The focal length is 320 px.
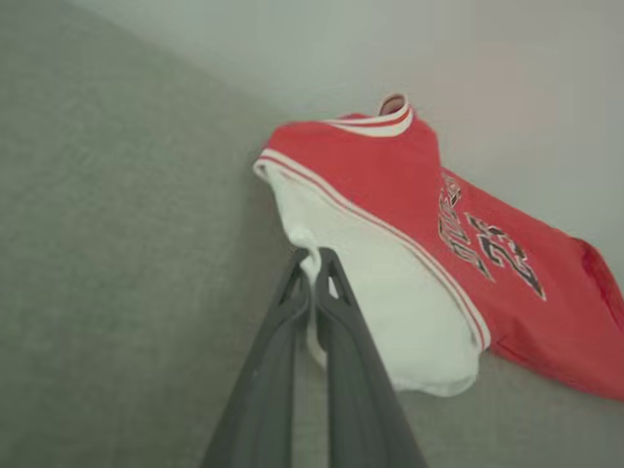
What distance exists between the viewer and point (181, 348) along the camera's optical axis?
0.098 m

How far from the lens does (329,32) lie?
0.337m

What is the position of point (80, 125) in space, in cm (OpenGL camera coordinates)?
(-9.1, 4.3, -12.0)

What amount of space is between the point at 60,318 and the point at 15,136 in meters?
0.070

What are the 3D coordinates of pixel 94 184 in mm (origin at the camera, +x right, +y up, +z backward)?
(-78, 18, -110)

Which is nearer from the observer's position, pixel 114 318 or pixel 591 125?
pixel 114 318

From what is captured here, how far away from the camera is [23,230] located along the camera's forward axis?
93 millimetres

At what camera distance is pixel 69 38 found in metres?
0.144

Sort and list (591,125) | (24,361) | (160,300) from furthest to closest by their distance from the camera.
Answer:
(591,125), (160,300), (24,361)

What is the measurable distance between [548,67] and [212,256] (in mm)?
426

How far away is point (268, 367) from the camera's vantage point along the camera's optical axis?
0.205 ft

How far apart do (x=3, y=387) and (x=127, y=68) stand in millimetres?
142

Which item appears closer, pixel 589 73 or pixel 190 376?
pixel 190 376

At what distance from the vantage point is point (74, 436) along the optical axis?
3.02 inches

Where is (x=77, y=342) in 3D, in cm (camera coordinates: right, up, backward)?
(-6.5, -3.0, -8.6)

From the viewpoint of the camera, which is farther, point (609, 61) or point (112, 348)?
point (609, 61)

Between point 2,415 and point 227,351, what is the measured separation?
0.186ft

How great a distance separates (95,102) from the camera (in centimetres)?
12.9

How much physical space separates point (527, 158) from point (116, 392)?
53.0 cm

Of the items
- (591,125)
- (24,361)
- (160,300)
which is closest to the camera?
(24,361)

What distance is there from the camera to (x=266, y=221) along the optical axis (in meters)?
0.138

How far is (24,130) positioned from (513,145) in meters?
0.505

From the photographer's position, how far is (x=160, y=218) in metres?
0.116
